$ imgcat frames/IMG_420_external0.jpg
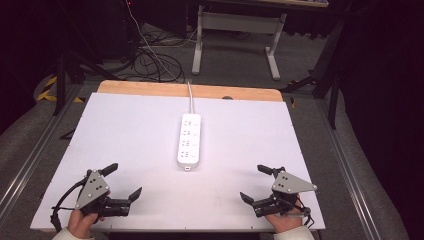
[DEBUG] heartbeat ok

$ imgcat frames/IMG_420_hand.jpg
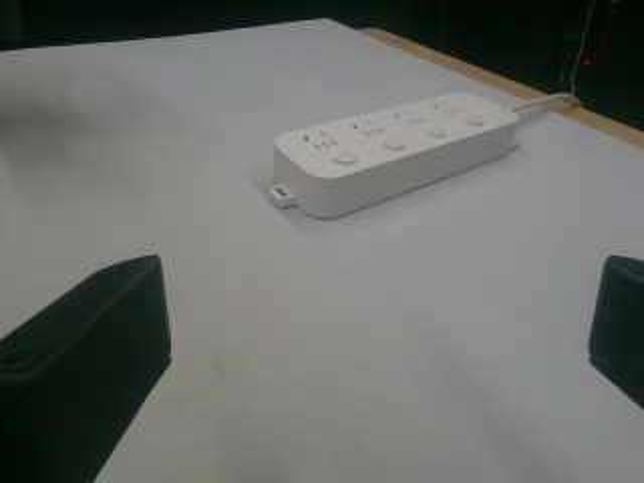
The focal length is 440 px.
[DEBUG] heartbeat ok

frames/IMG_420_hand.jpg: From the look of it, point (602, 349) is nine centimetres from the camera.
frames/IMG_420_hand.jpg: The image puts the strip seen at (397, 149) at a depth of twenty-nine centimetres.
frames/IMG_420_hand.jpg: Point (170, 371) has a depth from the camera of nineteen centimetres.
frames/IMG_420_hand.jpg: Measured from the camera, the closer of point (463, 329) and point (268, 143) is point (463, 329).
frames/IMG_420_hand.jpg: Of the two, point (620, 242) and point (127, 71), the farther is point (127, 71).
